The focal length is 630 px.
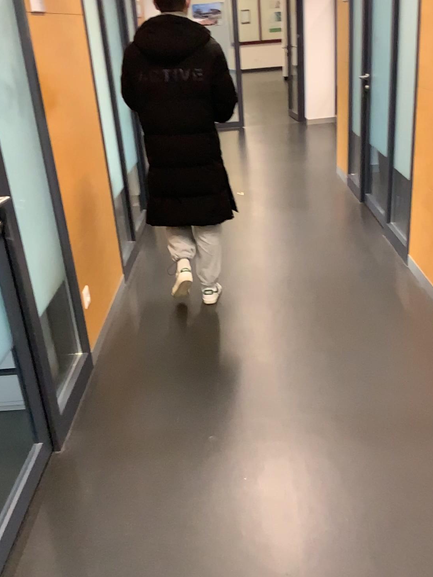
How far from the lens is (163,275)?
414 centimetres

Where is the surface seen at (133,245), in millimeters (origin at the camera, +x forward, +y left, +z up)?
(4715, 623, 321)

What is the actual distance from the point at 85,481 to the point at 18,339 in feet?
1.90

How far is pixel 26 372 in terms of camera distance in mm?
2239

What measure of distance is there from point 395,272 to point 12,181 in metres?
2.50

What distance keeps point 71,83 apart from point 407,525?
7.58 ft

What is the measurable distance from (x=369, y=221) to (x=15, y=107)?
3218 mm

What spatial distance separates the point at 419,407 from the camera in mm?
2522

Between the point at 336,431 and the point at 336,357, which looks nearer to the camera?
the point at 336,431

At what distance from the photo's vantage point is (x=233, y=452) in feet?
7.77

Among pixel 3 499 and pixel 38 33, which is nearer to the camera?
pixel 3 499

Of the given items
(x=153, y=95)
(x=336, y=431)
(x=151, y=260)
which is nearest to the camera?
(x=336, y=431)

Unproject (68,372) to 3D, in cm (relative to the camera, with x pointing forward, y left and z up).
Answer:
(285, 67, -38)

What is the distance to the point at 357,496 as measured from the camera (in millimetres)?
2075

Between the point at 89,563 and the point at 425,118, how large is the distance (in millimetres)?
2825

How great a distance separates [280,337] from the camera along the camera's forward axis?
321 centimetres

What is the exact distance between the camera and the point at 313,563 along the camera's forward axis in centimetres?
183

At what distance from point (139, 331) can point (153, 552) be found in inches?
62.9

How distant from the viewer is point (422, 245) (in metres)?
3.67

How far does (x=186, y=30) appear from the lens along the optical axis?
3.07m

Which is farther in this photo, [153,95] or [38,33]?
[153,95]

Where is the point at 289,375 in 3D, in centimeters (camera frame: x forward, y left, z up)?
(285, -33, -40)

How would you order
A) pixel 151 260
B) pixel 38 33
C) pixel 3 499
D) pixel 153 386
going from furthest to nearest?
pixel 151 260
pixel 153 386
pixel 38 33
pixel 3 499
